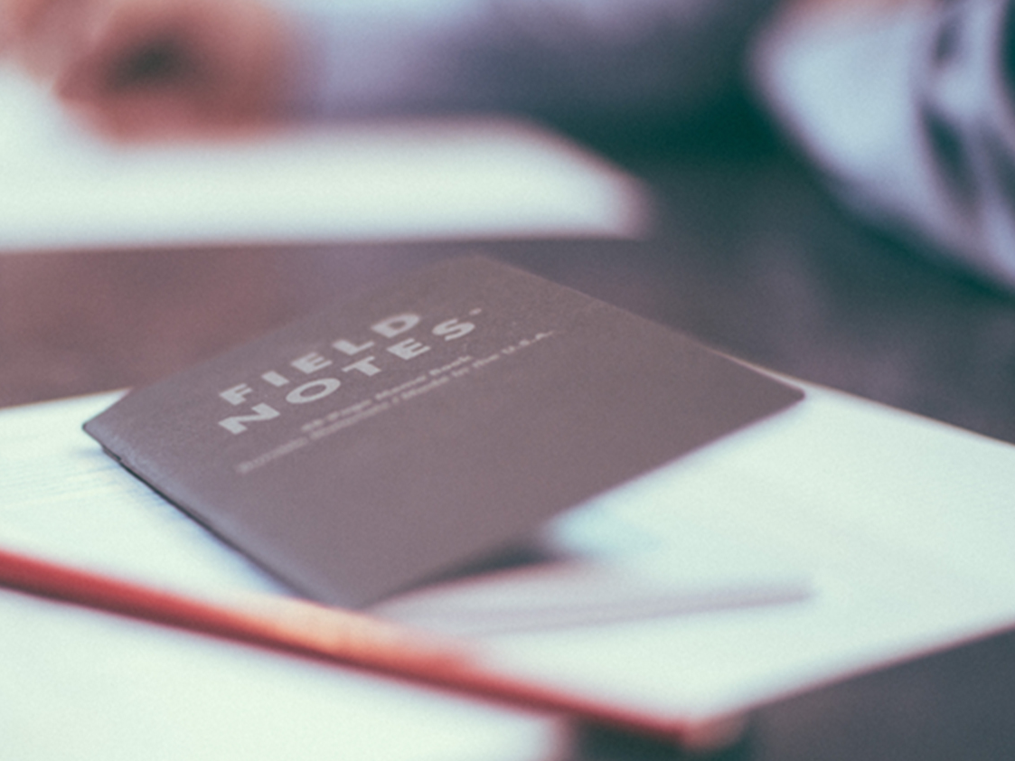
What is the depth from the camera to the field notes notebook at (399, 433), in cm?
54.1
